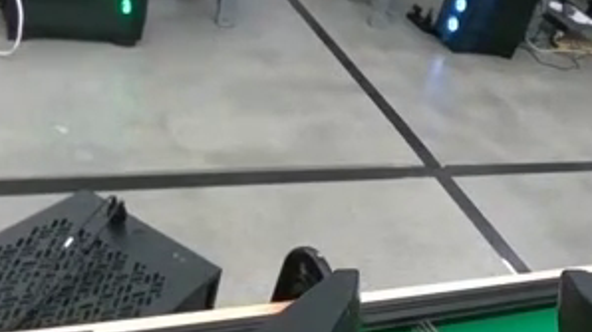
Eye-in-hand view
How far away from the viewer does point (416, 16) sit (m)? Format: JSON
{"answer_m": 3.45}
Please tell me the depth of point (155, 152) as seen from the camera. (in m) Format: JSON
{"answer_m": 2.00}
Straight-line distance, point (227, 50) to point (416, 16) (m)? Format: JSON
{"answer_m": 1.24}
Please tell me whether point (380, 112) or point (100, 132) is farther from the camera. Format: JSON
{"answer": "point (380, 112)"}
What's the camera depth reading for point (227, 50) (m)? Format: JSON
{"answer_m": 2.68}
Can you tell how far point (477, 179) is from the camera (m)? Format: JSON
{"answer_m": 2.25}
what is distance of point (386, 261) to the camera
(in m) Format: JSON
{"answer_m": 1.78}
